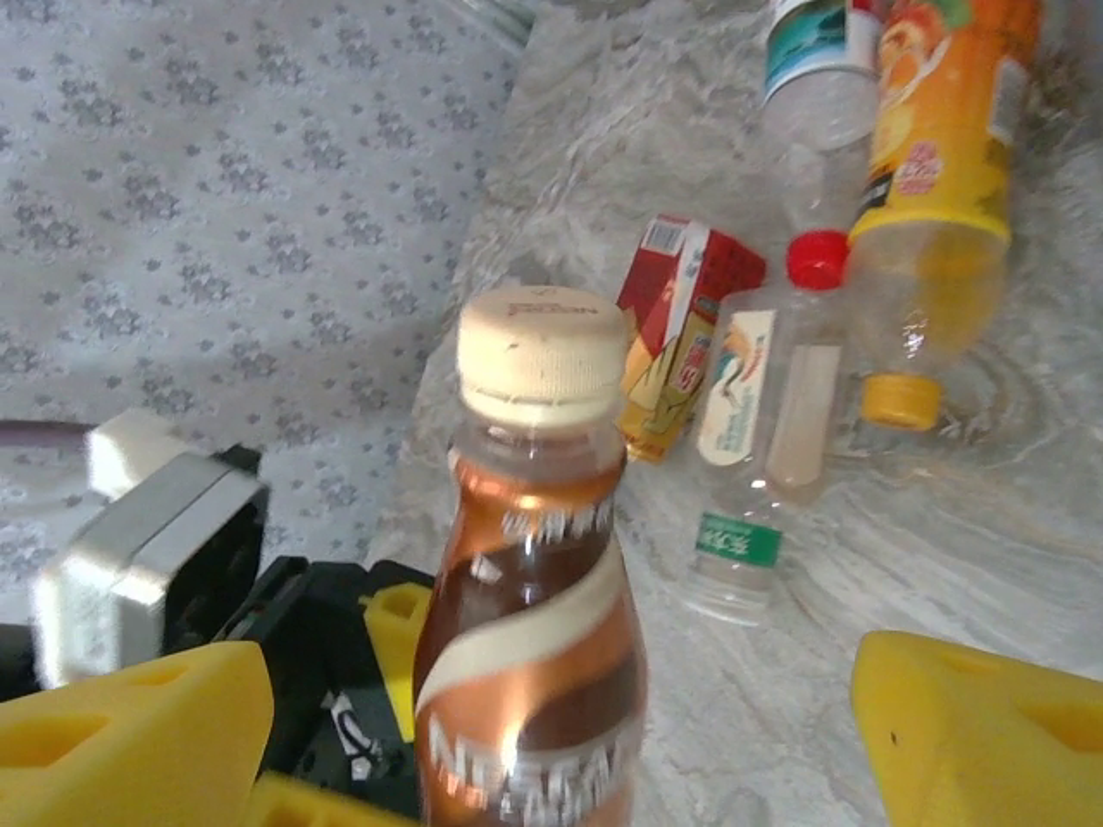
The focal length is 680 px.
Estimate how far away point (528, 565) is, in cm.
13.5
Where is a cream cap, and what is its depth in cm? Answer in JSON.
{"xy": [540, 357], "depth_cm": 12.1}
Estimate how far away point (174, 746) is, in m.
0.073
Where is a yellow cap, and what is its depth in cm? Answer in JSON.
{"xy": [902, 402], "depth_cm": 27.7}
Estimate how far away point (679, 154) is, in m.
0.497
